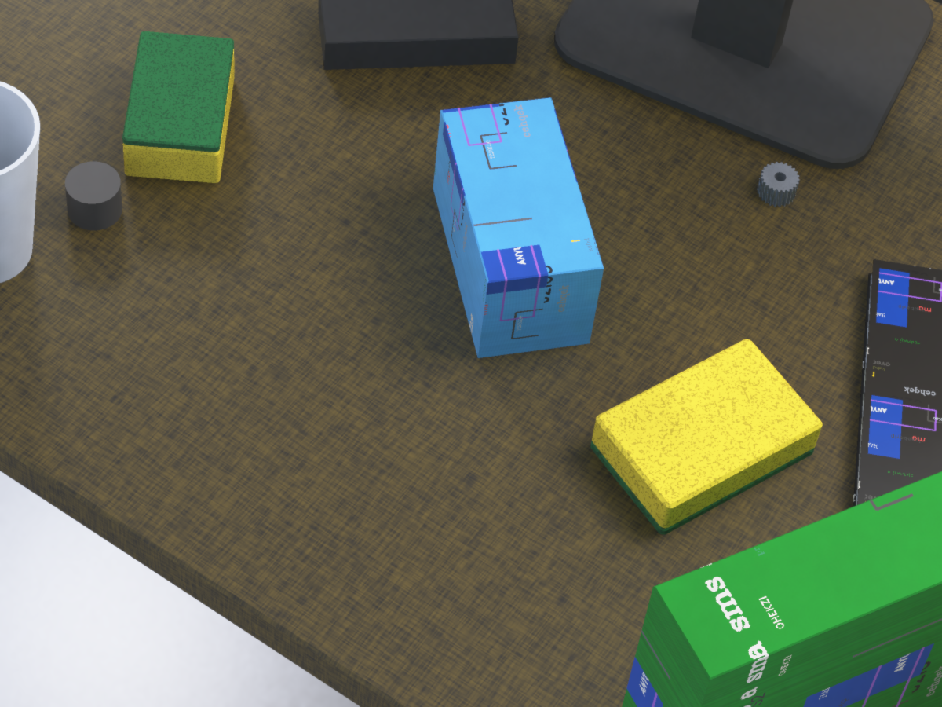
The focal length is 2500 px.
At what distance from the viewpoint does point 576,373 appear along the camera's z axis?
4.866ft

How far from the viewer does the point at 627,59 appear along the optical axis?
1.622 meters

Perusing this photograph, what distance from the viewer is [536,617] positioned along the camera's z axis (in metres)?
1.383

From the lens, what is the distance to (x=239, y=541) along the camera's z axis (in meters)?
1.398

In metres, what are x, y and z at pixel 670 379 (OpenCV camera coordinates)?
(0.116, 0.015, 1.448)

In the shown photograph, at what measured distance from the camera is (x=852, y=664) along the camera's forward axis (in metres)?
1.229

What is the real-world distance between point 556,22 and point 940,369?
1.176 feet

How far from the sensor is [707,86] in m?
1.613

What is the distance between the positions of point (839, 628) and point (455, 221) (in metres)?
0.419

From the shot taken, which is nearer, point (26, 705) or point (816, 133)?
point (816, 133)

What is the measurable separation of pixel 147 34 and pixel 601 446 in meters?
0.398

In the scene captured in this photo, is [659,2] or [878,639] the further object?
[659,2]

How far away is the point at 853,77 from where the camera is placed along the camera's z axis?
162.7 cm

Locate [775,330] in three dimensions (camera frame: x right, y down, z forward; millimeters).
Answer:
(184, -14, 1513)

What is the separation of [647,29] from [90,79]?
363mm

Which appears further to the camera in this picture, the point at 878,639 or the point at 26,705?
the point at 26,705

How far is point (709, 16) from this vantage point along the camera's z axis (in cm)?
161.6
